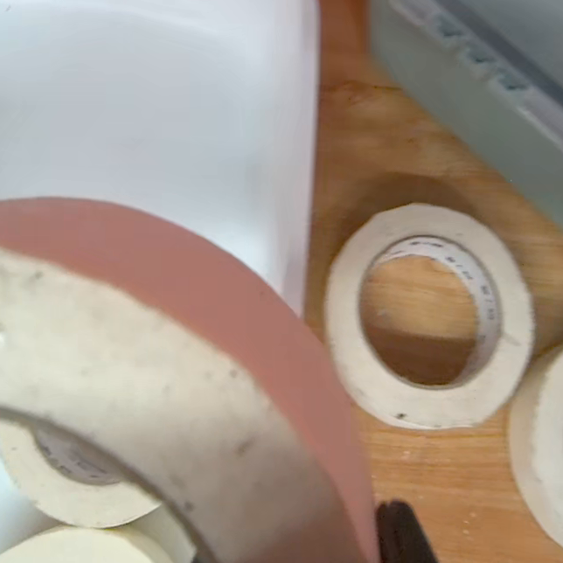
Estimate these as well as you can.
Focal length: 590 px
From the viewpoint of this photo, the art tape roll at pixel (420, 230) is 34.2 cm away.
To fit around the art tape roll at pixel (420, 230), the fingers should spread 11.7 cm.
